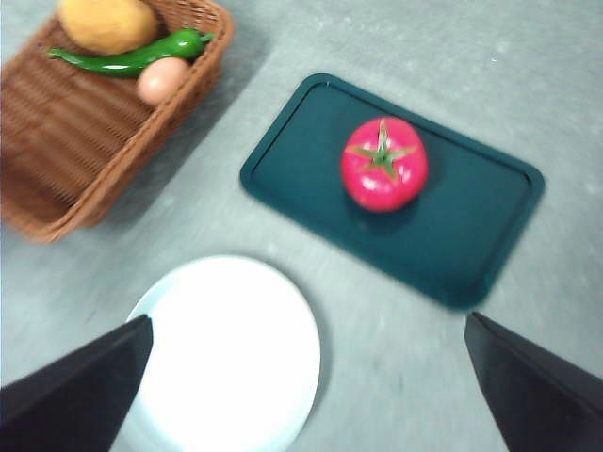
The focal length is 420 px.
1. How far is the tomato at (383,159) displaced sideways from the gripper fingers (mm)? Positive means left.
-63
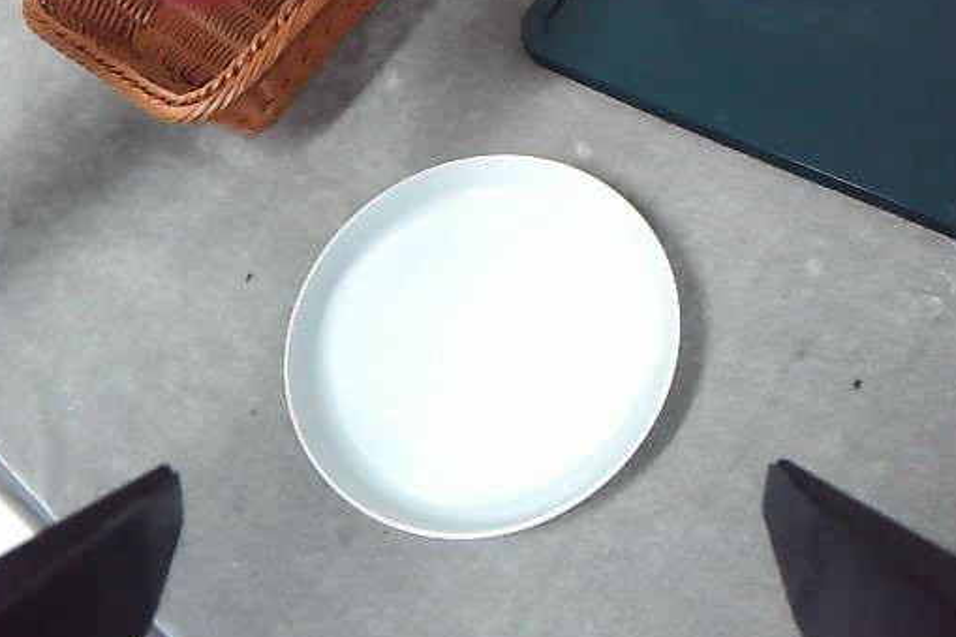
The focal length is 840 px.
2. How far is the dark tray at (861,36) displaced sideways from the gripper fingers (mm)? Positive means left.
-185
